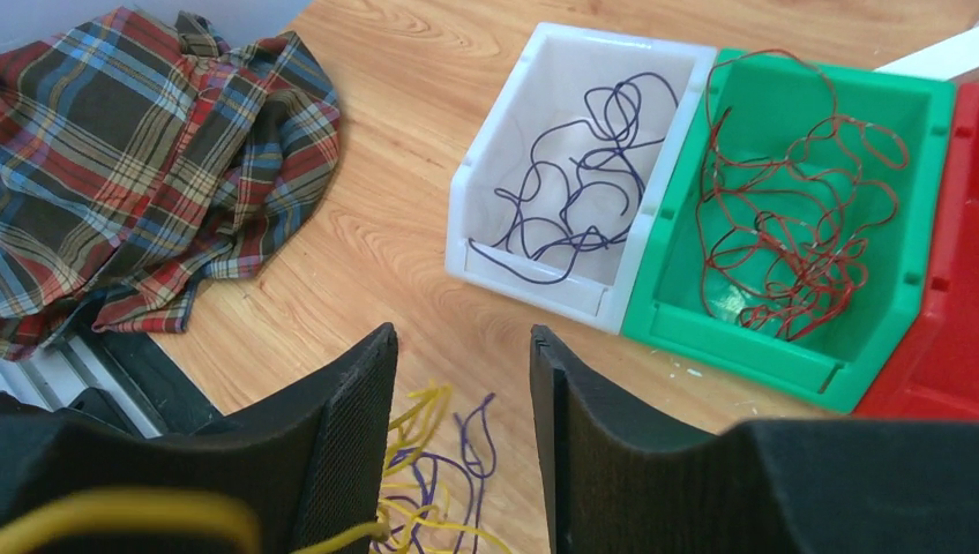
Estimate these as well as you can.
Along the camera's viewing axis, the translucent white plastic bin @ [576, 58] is 13.3 inches out.
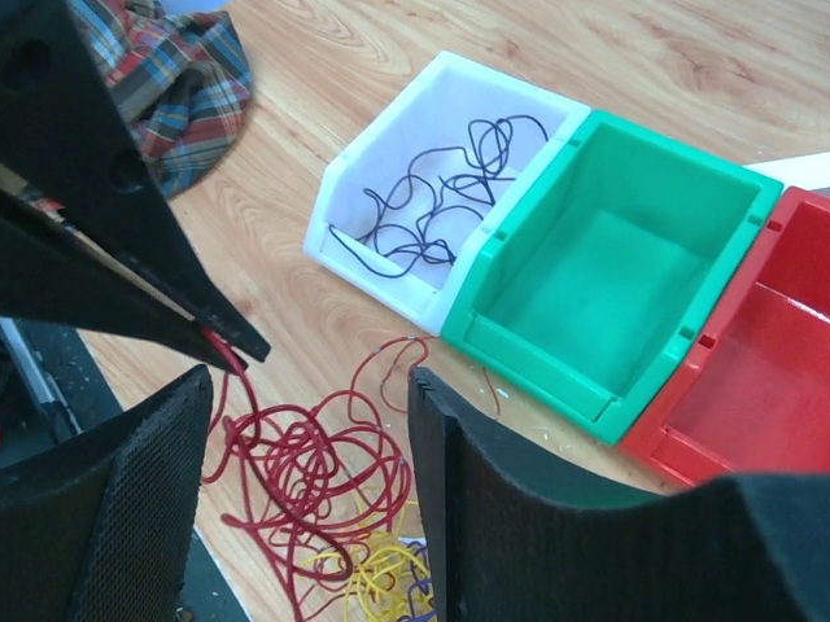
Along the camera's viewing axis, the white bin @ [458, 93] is 16.4 inches out.
